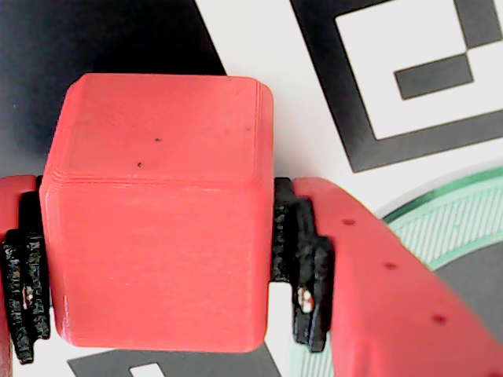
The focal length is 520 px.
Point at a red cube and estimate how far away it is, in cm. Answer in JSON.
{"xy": [156, 190], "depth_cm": 10.0}
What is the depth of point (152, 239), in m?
0.10
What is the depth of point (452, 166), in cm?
14.5
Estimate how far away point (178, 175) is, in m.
0.10
